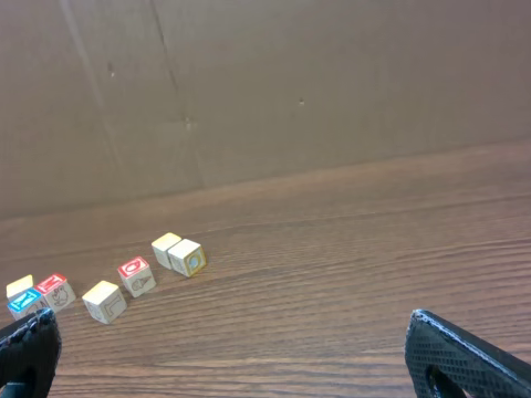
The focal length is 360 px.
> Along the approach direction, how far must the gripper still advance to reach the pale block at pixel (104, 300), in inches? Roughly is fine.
The pale block at pixel (104, 300) is 9 in ahead.
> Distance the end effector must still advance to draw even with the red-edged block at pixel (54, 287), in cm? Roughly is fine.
26 cm from the fingertips.
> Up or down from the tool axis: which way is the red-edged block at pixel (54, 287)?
In the end effector's frame, the vertical direction toward the red-edged block at pixel (54, 287) is down.
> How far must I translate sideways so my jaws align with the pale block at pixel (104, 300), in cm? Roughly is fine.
About 13 cm to the left, I think.
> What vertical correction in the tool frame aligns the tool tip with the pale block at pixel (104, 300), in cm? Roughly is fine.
The up/down move of the end effector in its own frame that lines it up with the pale block at pixel (104, 300) is 18 cm down.
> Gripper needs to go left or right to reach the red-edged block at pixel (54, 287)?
Easy: left.
